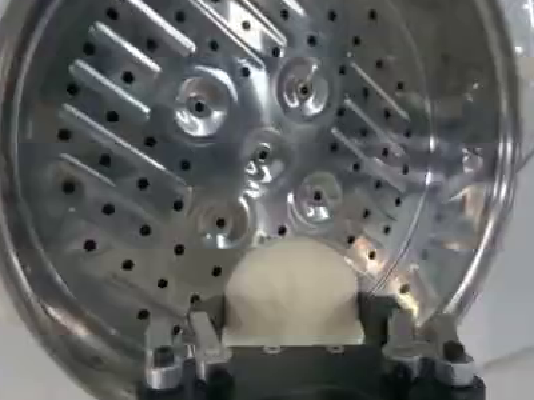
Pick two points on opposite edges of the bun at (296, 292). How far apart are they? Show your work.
Physical size ≈ 6.3 cm
Opposite edges: (225, 294), (357, 291)
Apparent size = √((357 - 225)² + (294 - 291)²) = 132 px
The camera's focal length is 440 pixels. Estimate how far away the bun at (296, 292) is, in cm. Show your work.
Distance = focal length × physical size / apparent size = 440 × 6.3 / 132 = 21.0 cm
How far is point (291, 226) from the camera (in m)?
0.300
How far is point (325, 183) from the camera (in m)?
0.306
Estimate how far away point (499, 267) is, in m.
0.620
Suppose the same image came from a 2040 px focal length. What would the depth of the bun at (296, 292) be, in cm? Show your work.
Distance = focal length × physical size / apparent size = 2040 × 6.3 / 132 = 97.4 cm
